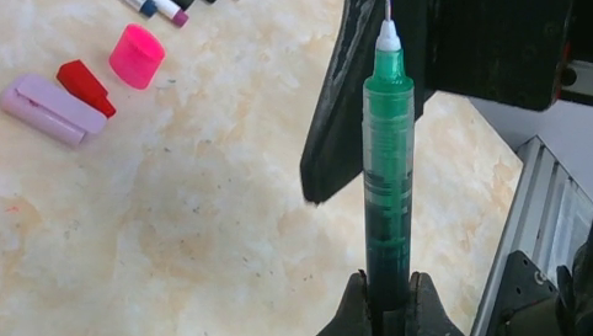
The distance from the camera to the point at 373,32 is 13.3 cm.
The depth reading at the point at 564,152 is 64.3 cm.
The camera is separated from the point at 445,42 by 17.0 cm.
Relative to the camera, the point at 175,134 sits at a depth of 35.2 cm.
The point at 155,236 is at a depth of 31.1 cm.
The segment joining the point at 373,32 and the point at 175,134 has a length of 23.8 cm.
